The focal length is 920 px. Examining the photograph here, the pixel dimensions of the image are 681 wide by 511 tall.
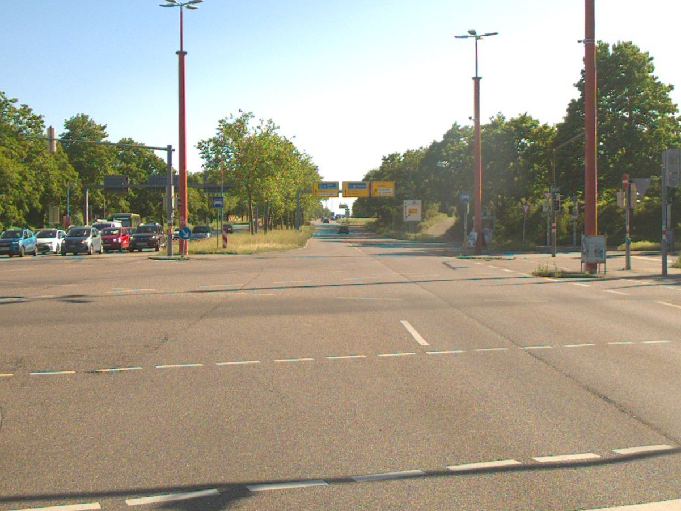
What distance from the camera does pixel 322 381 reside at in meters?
9.50

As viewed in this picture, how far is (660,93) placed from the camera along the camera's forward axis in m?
66.1

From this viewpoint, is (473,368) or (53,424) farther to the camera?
(473,368)

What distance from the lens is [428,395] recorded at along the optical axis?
8748 mm

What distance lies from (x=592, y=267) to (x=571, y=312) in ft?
52.0

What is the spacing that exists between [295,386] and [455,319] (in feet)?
22.7

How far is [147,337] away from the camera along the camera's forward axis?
1307cm

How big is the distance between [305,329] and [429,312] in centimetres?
364

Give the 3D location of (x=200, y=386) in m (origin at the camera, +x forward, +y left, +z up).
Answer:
(9.17, 1.40, -1.24)

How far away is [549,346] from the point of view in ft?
40.8

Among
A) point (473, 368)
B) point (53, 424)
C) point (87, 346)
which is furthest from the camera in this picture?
point (87, 346)

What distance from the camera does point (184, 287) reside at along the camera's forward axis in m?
23.0

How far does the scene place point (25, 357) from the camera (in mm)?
11083

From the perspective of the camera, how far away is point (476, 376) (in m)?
9.96

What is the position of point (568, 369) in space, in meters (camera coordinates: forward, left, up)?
(10.41, -2.57, -1.22)

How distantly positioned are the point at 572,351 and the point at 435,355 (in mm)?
1826

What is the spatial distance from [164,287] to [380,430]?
653 inches

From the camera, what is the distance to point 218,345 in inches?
477

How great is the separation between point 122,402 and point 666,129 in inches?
2578

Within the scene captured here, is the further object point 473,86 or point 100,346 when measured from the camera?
point 473,86

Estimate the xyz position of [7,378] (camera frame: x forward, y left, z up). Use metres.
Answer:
(9.53, 3.47, -1.23)

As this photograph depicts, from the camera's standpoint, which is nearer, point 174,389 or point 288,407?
point 288,407

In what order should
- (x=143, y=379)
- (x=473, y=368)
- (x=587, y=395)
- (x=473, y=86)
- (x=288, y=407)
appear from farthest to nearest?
(x=473, y=86), (x=473, y=368), (x=143, y=379), (x=587, y=395), (x=288, y=407)
